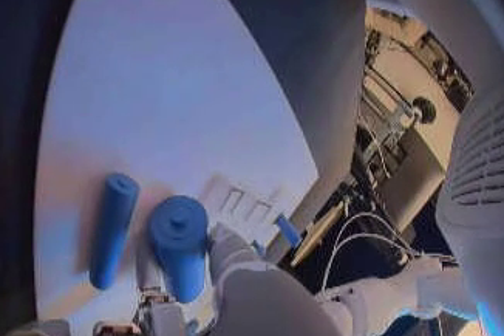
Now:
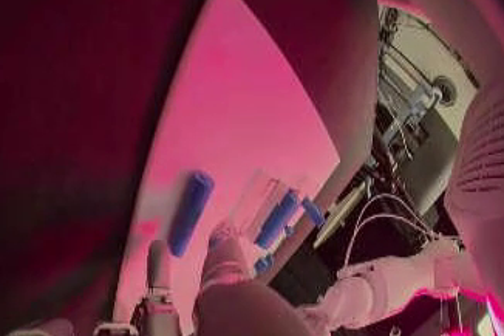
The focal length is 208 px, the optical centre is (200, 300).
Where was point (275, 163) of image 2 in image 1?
[240, 170]
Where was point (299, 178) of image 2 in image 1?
[271, 193]
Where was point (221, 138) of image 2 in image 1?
[153, 130]
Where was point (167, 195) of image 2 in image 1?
[79, 210]
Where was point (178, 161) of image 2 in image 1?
[87, 162]
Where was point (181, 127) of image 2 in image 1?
[84, 113]
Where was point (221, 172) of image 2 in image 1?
[161, 178]
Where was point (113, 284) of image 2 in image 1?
[32, 319]
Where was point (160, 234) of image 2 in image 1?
[80, 260]
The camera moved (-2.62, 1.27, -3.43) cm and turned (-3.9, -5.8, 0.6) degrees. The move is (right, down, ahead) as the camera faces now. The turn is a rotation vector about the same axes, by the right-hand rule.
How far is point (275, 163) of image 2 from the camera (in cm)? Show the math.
Same point in image 1: (240, 170)
Lens distortion: too large to triangulate
Depth ≈ 17.2 cm
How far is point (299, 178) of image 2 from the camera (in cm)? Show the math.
Same point in image 1: (271, 193)
Lens distortion: too large to triangulate
Depth ≈ 23.5 cm
